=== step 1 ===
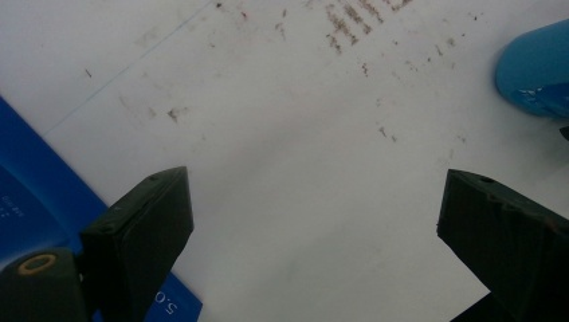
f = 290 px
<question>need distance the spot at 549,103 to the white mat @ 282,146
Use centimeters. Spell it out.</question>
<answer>Seventeen centimetres</answer>
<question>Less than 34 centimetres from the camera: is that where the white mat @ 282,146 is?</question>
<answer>Yes</answer>
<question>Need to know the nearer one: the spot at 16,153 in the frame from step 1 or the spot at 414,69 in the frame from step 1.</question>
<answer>The spot at 16,153 in the frame from step 1</answer>
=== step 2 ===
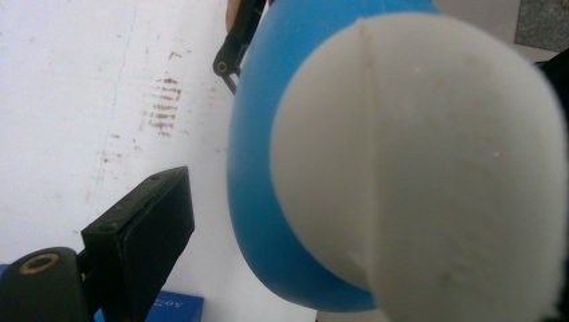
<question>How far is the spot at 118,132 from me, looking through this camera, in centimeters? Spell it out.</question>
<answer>Thirty-six centimetres</answer>
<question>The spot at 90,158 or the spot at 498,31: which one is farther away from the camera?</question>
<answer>The spot at 498,31</answer>
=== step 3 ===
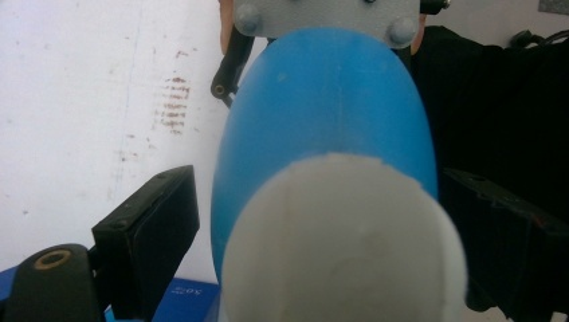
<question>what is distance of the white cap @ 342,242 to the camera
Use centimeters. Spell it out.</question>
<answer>Five centimetres</answer>
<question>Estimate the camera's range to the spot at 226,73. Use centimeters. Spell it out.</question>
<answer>Fifteen centimetres</answer>
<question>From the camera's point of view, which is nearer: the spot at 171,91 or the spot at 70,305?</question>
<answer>The spot at 70,305</answer>
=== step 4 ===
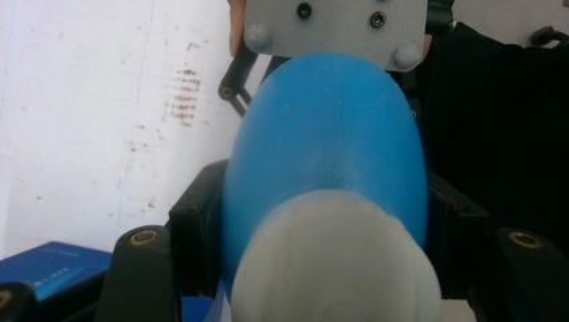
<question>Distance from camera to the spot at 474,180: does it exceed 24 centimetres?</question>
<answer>Yes</answer>
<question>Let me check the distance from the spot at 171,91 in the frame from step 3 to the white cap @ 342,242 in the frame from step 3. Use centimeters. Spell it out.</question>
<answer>Thirty-eight centimetres</answer>
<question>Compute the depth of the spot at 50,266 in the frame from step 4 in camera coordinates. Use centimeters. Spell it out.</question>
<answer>Thirty-three centimetres</answer>
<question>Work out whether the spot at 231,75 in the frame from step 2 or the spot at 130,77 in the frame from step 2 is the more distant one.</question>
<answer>The spot at 130,77 in the frame from step 2</answer>
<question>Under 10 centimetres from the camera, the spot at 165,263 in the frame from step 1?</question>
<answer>Yes</answer>
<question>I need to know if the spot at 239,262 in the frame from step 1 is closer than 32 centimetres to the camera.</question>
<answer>Yes</answer>
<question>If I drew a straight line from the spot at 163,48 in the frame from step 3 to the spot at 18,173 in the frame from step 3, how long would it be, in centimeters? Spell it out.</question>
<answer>Twenty-five centimetres</answer>
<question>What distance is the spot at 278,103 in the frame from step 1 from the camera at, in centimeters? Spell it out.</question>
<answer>Twenty centimetres</answer>
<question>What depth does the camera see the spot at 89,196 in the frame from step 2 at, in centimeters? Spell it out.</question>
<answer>Thirty-five centimetres</answer>
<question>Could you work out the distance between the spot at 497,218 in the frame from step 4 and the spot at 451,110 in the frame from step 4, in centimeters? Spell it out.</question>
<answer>Seventeen centimetres</answer>
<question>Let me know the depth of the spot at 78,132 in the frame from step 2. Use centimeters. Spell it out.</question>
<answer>Thirty-six centimetres</answer>
